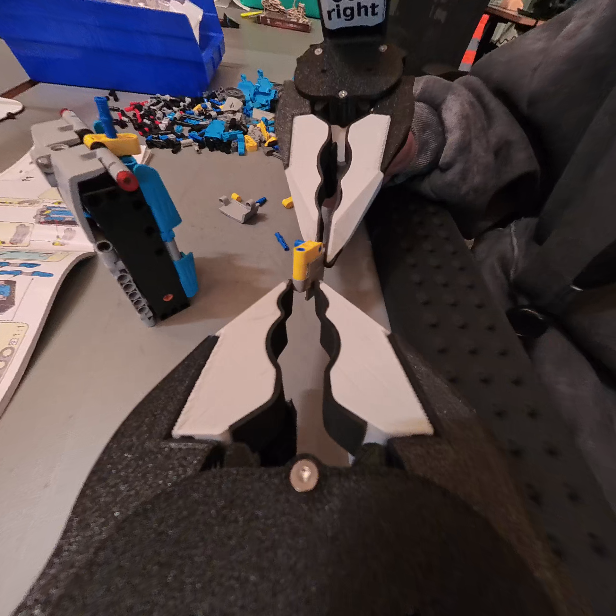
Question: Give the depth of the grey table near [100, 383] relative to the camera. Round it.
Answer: About 7 inches.

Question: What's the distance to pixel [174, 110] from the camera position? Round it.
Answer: About 16 inches.

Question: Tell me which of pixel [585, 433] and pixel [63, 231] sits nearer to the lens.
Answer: Pixel [585, 433].

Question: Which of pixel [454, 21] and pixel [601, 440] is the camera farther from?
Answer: Pixel [454, 21].

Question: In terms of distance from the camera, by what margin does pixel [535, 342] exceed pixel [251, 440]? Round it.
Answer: About 6 inches.

